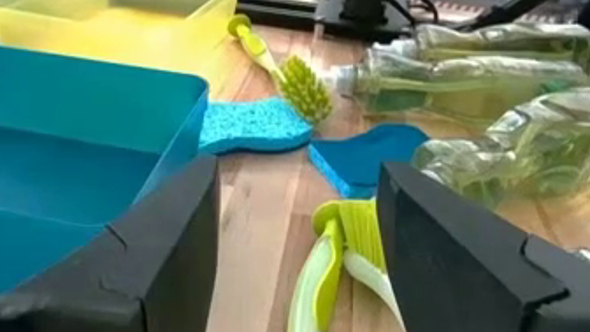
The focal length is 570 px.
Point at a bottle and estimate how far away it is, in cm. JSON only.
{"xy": [561, 139], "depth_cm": 40.9}
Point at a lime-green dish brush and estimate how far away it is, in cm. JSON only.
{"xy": [302, 92], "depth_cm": 48.3}
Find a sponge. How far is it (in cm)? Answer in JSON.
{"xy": [260, 127], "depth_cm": 46.1}
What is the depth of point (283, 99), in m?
0.507
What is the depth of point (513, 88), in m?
0.513
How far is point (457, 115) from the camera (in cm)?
52.0
